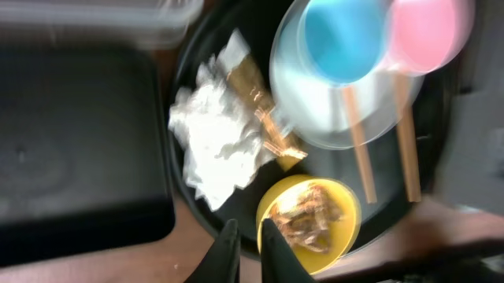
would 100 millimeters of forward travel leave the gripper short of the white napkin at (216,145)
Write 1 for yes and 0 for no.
1
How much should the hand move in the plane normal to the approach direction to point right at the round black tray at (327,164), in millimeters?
right: 95 millimeters, then down: 97 millimeters
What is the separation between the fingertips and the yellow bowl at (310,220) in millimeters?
approximately 233 millimeters
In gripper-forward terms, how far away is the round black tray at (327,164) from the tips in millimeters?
approximately 209 millimeters
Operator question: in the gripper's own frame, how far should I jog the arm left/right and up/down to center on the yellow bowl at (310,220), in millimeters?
right: 71 millimeters, then down: 149 millimeters
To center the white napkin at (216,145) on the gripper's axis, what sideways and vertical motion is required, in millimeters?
left: 35 millimeters, then down: 43 millimeters
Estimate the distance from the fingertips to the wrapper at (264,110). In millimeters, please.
approximately 167 millimeters
